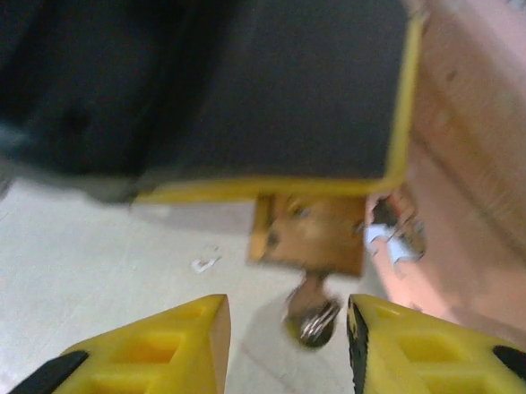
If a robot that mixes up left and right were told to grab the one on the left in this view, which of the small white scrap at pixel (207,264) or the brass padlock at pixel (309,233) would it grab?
the brass padlock
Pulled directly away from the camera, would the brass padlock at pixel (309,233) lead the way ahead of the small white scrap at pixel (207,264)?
no
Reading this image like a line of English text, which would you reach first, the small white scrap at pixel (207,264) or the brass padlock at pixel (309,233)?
the small white scrap
